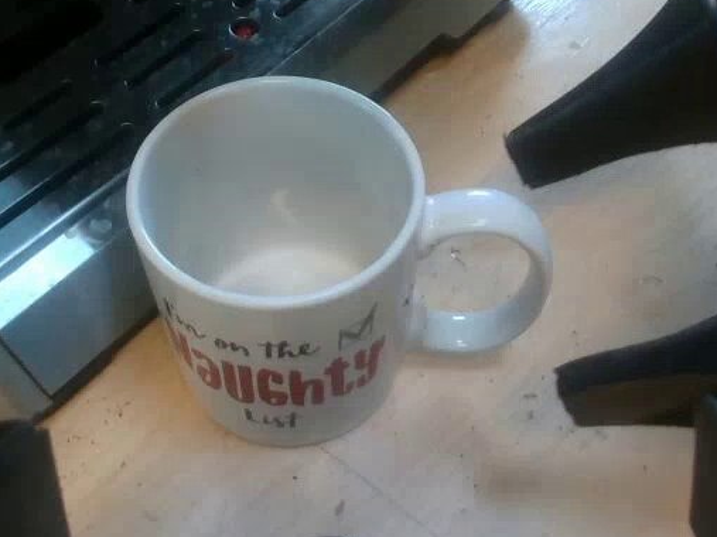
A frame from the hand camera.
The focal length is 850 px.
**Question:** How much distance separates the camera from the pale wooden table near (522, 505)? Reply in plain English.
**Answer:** Around 279 mm.

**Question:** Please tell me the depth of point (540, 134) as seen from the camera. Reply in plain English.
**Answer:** 275 mm or so.

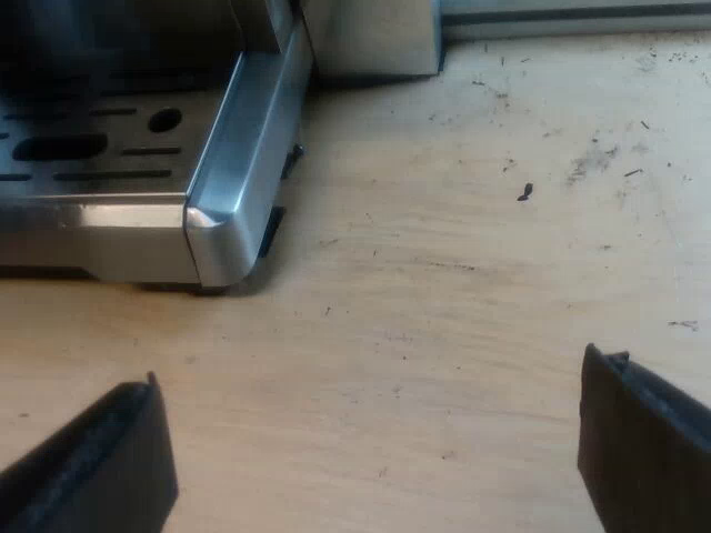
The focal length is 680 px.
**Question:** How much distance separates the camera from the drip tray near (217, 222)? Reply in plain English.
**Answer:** Around 319 mm.

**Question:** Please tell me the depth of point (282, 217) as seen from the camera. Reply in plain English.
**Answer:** 383 mm or so.

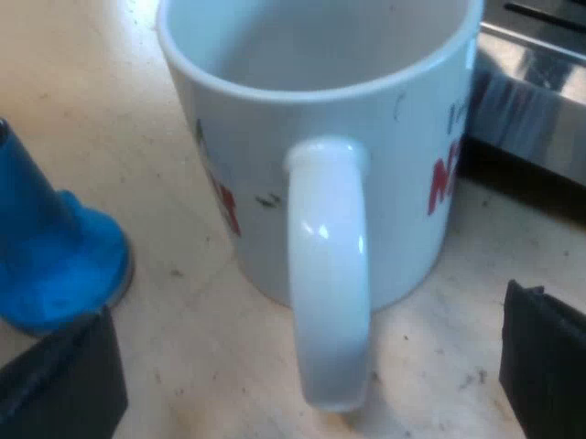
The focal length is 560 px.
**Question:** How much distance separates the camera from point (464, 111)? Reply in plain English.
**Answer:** Around 145 mm.

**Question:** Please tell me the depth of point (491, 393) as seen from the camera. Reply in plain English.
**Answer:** 166 mm or so.

